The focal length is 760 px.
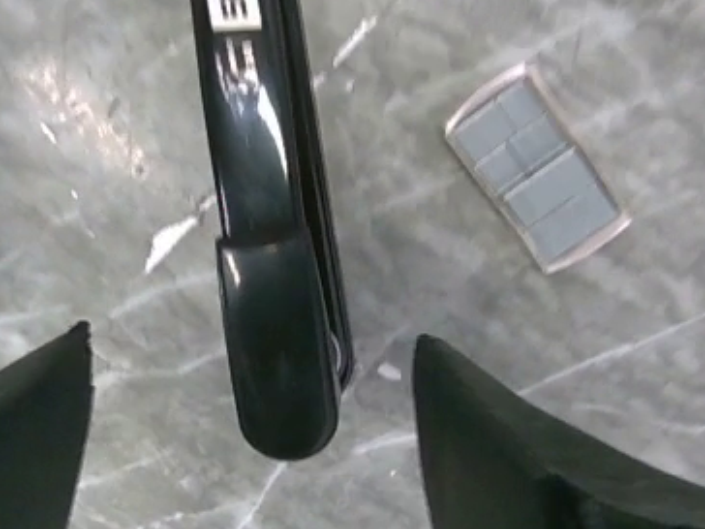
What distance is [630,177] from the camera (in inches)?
9.86

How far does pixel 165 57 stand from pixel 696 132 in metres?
0.168

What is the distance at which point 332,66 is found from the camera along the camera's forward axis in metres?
0.239

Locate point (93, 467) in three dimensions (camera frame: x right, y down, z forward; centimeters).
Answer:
(-9.5, 7.4, 27.1)

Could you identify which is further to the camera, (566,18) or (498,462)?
(566,18)

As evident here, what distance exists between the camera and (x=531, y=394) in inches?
10.55

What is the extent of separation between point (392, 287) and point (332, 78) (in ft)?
0.233

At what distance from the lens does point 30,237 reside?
25.0cm

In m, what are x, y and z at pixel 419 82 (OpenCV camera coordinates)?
(0.020, -0.057, 0.241)

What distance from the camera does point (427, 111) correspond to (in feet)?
0.799

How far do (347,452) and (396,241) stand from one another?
0.078 metres

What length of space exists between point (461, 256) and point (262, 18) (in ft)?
0.339

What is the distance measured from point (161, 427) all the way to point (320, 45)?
0.467ft

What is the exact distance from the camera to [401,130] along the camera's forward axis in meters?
0.245

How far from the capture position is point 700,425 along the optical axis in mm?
272

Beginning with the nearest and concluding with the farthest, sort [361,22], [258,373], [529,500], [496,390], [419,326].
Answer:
[529,500] < [496,390] < [258,373] < [361,22] < [419,326]

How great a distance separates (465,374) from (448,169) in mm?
137

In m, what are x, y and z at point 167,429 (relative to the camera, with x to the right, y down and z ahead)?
(-0.066, 0.059, 0.268)

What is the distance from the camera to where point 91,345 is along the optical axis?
0.853 feet

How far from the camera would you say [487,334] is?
26.2cm

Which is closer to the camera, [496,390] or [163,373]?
[496,390]

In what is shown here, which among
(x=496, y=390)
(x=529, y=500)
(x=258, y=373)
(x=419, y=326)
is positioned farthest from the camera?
(x=419, y=326)

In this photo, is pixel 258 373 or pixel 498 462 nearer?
pixel 498 462
